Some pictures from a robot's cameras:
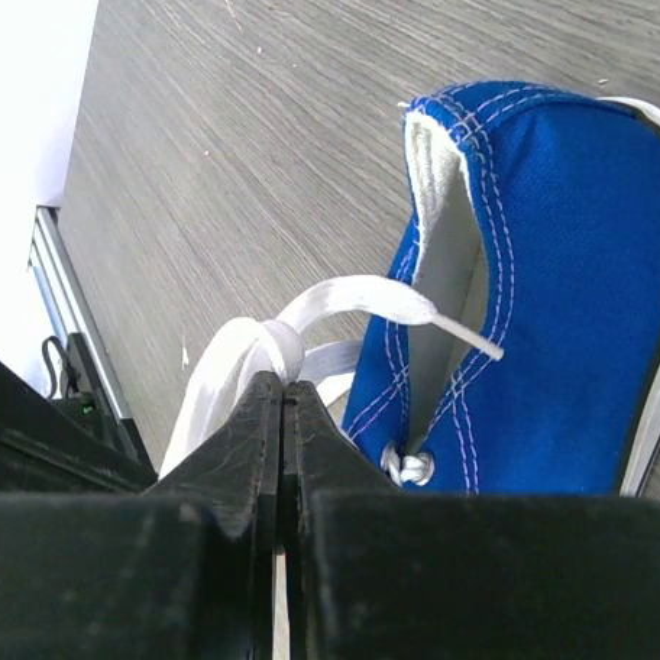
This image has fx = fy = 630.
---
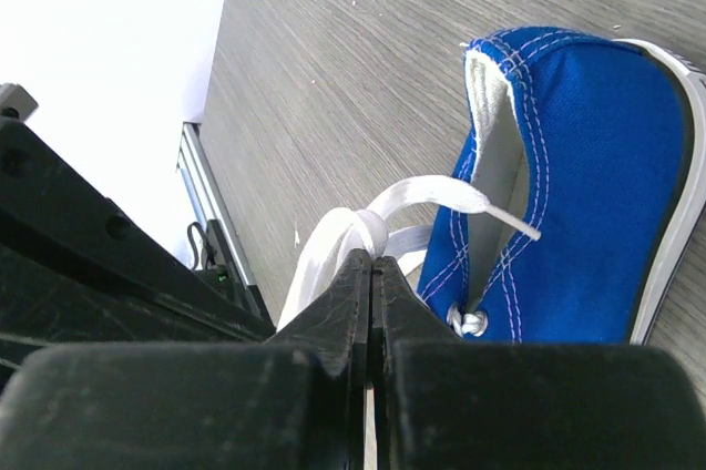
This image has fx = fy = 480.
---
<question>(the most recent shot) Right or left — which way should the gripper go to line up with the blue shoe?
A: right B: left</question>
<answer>A</answer>
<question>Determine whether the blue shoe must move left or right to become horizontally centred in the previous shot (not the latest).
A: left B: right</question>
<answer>A</answer>
